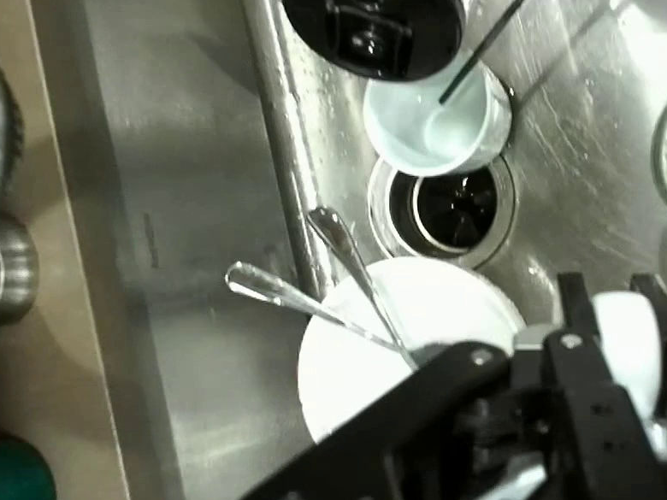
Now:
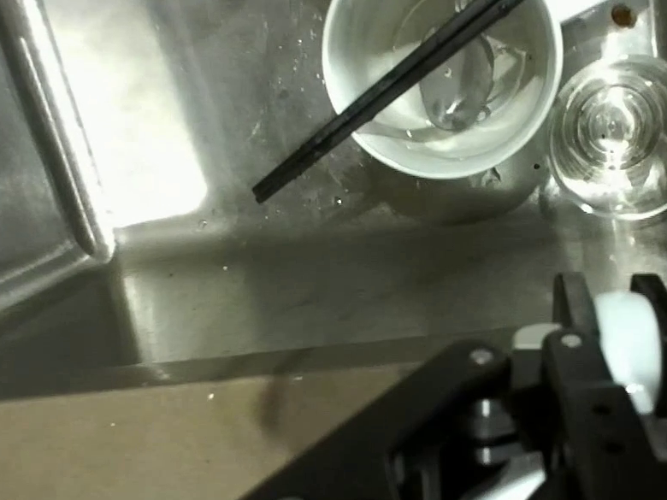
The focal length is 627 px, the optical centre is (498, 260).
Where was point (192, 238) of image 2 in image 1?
out of view
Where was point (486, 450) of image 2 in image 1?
moved
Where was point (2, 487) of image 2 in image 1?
out of view
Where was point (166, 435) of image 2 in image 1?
out of view
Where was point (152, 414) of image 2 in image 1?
out of view
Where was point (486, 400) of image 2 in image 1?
on the gripper
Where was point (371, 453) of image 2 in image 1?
on the gripper
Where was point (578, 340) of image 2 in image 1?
on the gripper
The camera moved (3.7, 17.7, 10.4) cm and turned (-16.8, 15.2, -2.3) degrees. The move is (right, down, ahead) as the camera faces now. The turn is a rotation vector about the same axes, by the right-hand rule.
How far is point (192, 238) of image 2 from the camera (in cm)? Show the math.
In image 1: out of view, so can't triangulate
Depth by eye: about 39.5 cm
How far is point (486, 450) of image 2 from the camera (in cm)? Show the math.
In image 1: it moved, so can't triangulate
Depth by eye: about 12.1 cm
